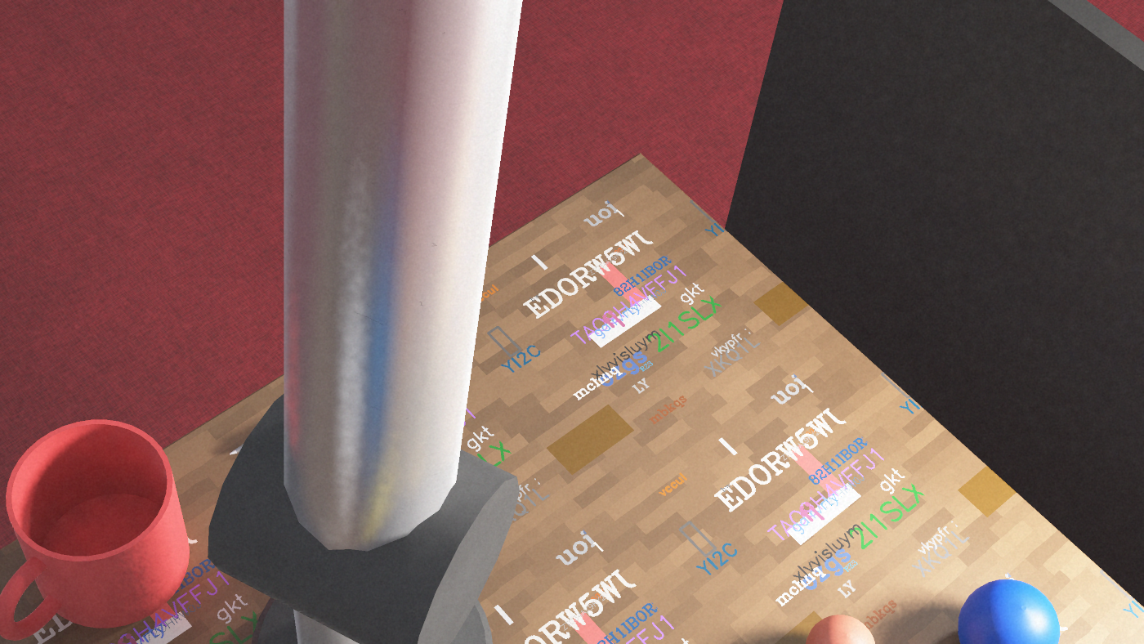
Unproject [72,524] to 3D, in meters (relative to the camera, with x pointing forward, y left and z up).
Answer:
(0.941, 0.292, -0.118)

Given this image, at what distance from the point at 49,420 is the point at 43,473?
876 mm

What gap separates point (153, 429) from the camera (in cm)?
173.8

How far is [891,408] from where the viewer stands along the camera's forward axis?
1.04 meters

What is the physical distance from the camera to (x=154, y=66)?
2042mm

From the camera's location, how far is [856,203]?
48.20 inches

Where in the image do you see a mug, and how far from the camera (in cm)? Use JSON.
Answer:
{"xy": [91, 514], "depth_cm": 94.5}

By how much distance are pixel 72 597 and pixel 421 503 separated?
0.29 meters

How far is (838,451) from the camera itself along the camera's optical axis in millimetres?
1019

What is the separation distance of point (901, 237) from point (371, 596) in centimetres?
62.4

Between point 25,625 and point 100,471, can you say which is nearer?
point 25,625

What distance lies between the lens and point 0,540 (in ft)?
5.41

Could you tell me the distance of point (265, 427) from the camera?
728mm

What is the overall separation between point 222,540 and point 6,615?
189mm

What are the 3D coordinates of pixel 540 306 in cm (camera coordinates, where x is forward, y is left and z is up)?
(106.4, 2.1, 1.0)

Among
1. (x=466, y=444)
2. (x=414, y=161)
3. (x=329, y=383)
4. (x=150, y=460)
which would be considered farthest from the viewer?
(x=466, y=444)

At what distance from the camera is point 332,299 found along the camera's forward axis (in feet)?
1.93
